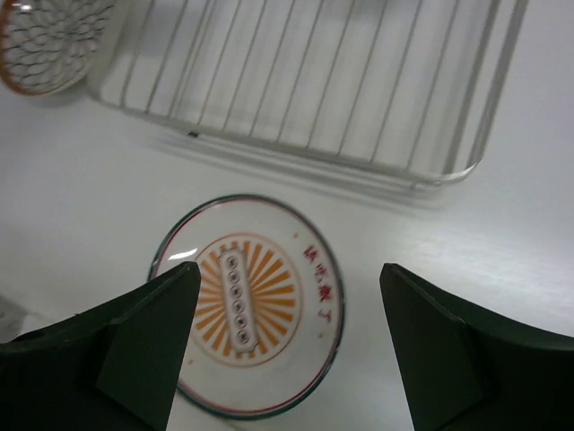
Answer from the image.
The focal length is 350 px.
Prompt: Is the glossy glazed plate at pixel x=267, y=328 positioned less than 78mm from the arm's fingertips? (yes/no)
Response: no

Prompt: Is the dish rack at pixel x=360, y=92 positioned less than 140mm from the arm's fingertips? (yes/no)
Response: no

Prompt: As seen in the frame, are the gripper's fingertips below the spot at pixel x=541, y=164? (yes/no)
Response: yes

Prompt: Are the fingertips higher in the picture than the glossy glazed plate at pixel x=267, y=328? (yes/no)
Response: yes

